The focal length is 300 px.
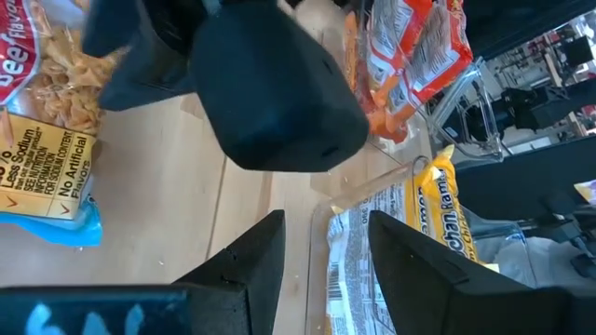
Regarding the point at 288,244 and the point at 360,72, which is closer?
the point at 288,244

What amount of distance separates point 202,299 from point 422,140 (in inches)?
20.07

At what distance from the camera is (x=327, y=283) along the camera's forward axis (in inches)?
9.91

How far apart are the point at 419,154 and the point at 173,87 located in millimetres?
421

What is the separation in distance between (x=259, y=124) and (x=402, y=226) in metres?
0.054

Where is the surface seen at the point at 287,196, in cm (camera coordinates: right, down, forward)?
(-1.2, 2.3, 26.3)

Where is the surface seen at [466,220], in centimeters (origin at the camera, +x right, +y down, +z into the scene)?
(11.1, 3.3, 20.2)

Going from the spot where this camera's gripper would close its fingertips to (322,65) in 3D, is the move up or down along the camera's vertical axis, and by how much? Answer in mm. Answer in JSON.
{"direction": "up", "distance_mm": 44}

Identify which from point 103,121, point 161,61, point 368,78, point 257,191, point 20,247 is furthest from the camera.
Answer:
point 368,78

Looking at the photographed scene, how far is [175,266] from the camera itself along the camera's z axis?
7.25 inches

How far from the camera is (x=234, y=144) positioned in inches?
2.68

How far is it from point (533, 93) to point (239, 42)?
768 mm

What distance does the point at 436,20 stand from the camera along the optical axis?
0.316m

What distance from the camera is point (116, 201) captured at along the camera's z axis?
0.568ft

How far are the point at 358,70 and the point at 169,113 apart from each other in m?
0.210

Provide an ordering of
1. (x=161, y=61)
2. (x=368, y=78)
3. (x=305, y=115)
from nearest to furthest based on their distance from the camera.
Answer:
(x=305, y=115) → (x=161, y=61) → (x=368, y=78)

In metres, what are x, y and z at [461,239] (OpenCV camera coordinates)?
(0.101, 0.044, 0.189)

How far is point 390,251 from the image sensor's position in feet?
0.278

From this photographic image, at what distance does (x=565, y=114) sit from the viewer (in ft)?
1.940

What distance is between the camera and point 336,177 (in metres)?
0.317

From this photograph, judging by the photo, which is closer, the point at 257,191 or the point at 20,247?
the point at 20,247

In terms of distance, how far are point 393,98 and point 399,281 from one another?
28.6 cm

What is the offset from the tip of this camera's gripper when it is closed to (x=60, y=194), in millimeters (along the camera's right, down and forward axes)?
(-113, -9, 19)

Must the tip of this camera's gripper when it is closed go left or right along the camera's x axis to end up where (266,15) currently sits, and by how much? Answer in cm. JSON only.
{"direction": "left", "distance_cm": 1.8}

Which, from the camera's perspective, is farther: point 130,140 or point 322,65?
point 130,140

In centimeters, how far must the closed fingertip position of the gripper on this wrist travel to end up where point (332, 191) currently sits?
19.8

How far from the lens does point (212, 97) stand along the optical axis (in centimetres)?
7.0
